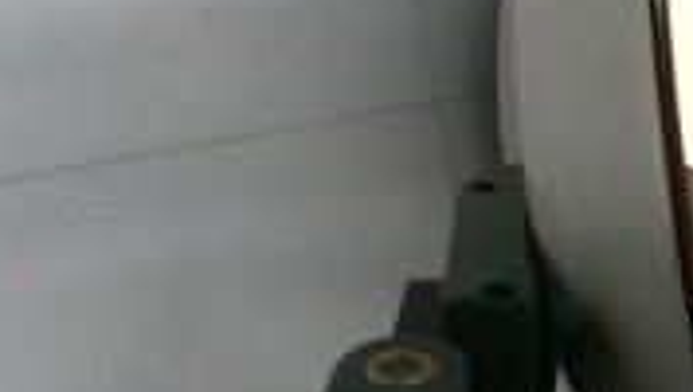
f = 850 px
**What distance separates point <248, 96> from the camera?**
about 14.8 centimetres

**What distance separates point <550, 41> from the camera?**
about 7.9 centimetres

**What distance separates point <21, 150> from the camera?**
about 13.2 centimetres

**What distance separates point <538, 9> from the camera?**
about 8.0 centimetres

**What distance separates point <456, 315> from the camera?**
about 7.8 centimetres

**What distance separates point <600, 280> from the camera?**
about 7.5 centimetres

